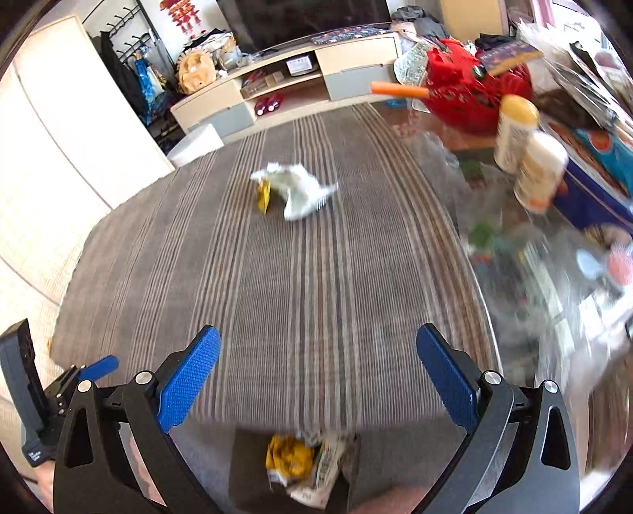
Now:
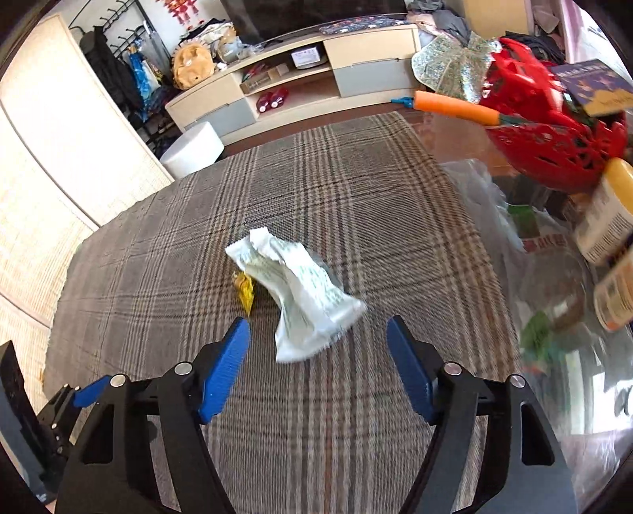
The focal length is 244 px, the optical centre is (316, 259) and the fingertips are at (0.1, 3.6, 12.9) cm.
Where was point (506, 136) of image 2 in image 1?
[431, 101]
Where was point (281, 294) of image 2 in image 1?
[288, 187]
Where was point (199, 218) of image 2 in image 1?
[223, 173]
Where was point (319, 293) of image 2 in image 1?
[313, 183]
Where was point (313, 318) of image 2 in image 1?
[309, 193]
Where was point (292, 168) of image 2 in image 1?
[292, 139]
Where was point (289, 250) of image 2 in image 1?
[293, 167]
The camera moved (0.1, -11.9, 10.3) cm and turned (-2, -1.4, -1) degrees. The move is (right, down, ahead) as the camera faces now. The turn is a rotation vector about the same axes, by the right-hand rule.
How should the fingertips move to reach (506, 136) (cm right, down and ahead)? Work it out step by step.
Match in image 1: (431, 101)
Lens distortion: too large to triangulate
Estimated depth ≈ 15.2 cm
Right of the camera ≈ 17.8 cm
Down from the camera ≈ -11.5 cm
Offset = (right, down, depth) - fingertips = (17.8, -11.5, 15.2) - (0.1, 3.6, 12.9) = (17.7, -15.1, 2.3) cm
Between the fingers? no
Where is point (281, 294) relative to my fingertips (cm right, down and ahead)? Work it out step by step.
Match in image 1: (288, 187)
Lens distortion: small
Corrected for the turn = (288, 187) rotated by (2, 1.4, 1) degrees = (295, 177)
Disparity in y = 177 - 294 = -117 px
Pixels from centre = 177 - 259 = -82 px
Depth = (focal length × move down - pixels from centre × move ahead) / disparity = (244 × (-11.9) - (-82) × 10.3) / (-117) = (-2903.6 - (-844.6)) / (-117) = -2059 / (-117) = 17.6 cm
Right of the camera = (x - centre x) × depth / focal length = (281 - 316) × 17.6 / 244 = -2.5 cm
Down from the camera = (y - centre y) × depth / focal length = (294 - 259) × 17.6 / 244 = 2.5 cm
Offset = (right, down, depth) - fingertips = (-2.5, 2.5, 17.6) - (0.1, 3.6, 12.9) = (-2.6, -1.1, 4.7) cm
Between the fingers? no
